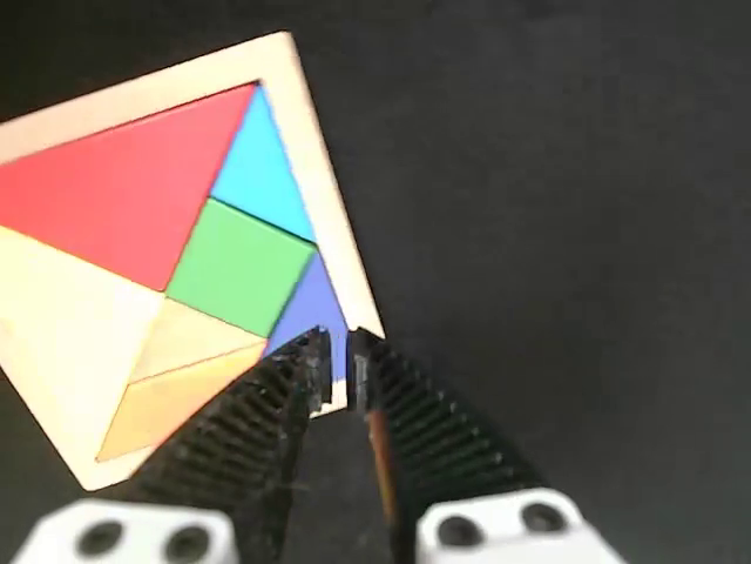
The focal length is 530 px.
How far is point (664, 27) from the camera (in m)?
0.168
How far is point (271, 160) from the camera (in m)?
0.167
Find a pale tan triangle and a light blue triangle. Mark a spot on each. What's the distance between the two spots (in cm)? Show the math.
Pale tan triangle: pixel (185, 335), depth ≈ 18.3 cm
Light blue triangle: pixel (254, 182), depth ≈ 16.9 cm
Offset across the image ≈ 5.7 cm
Depth offset = 18.3 - 16.9 = 1.4 cm
Total distance = √(offset across the image² + depth offset²) = √(5.7² + 1.4²) = 5.9 cm
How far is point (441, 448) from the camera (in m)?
0.094
